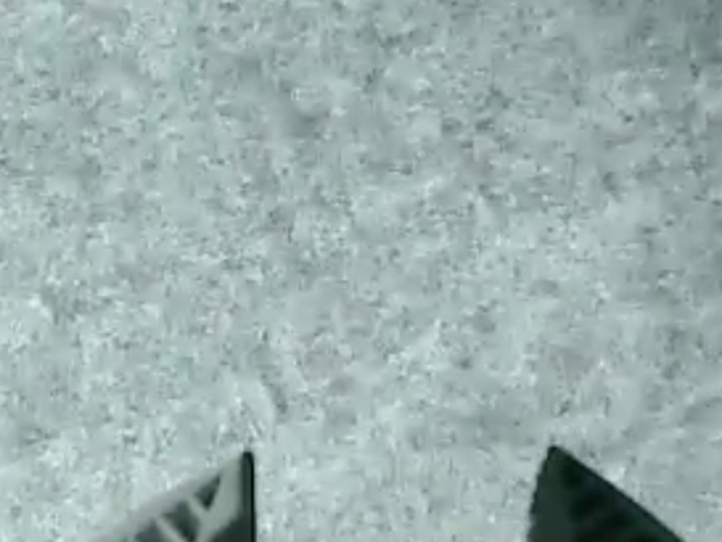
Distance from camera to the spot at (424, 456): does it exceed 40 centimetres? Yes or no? No.
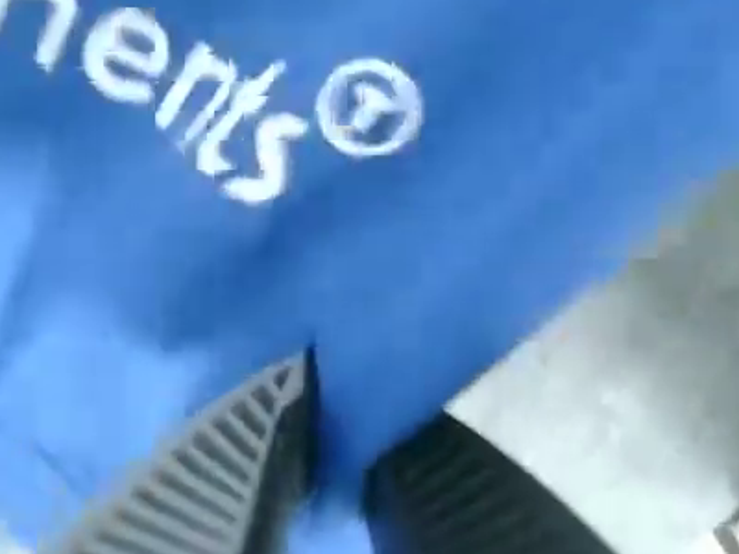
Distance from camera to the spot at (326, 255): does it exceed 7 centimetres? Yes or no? Yes.
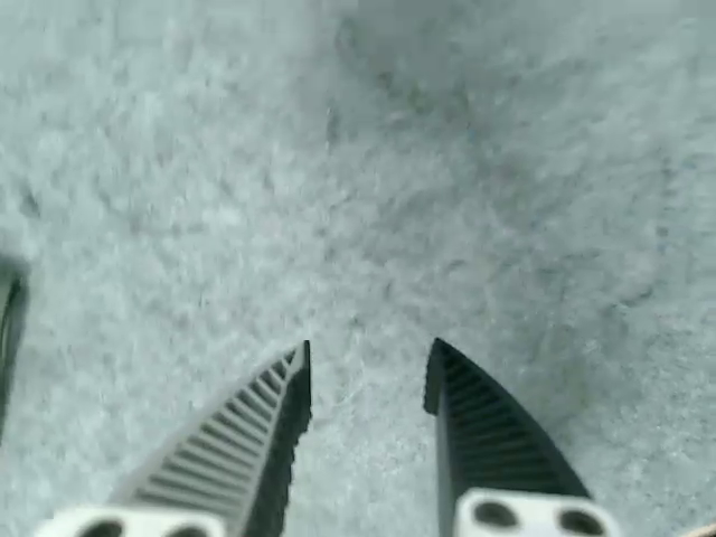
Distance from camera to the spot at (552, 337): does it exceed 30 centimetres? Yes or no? No.
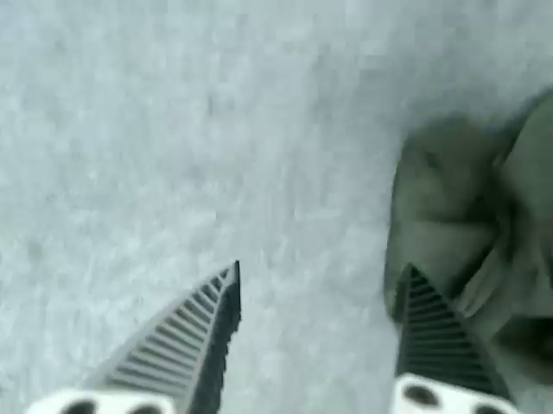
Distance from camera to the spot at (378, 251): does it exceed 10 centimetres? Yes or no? Yes.
